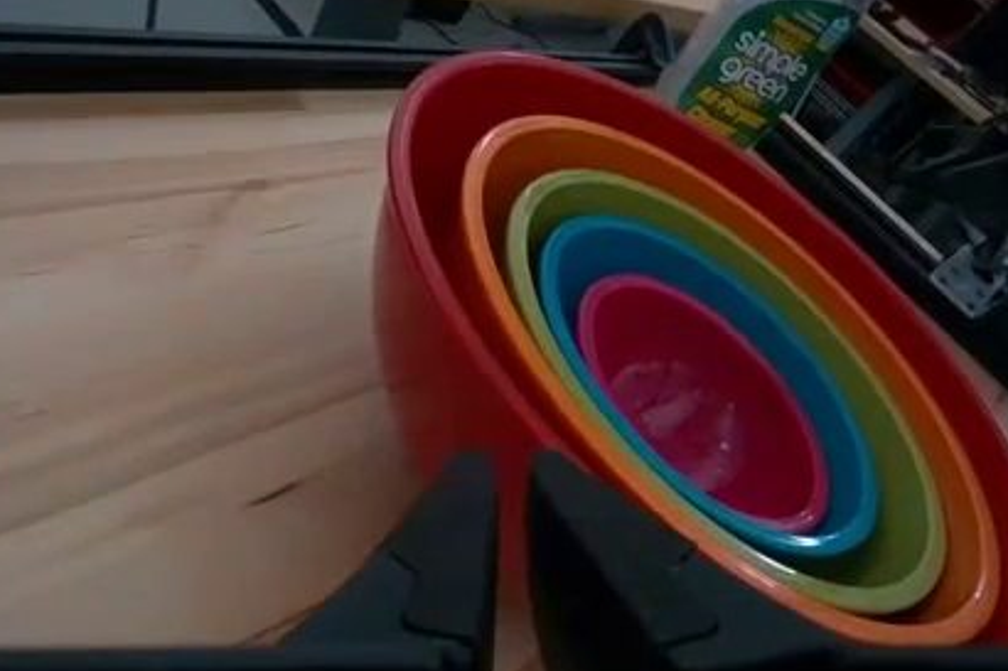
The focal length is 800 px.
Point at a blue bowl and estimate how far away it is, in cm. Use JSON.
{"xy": [598, 247], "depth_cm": 31.7}
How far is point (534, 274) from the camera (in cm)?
27.9
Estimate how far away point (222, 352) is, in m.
0.29
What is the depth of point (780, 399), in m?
0.33
